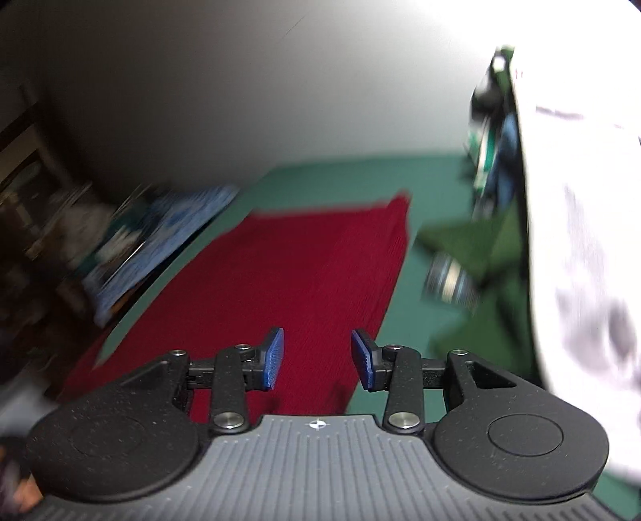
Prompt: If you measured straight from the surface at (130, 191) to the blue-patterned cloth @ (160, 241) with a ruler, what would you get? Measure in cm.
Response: 97.3

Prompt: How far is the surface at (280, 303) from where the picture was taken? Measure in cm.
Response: 31.2

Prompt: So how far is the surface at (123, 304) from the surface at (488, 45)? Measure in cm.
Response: 82.6

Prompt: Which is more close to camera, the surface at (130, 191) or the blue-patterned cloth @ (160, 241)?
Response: blue-patterned cloth @ (160, 241)

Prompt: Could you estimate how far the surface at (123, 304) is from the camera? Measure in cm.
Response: 55.9

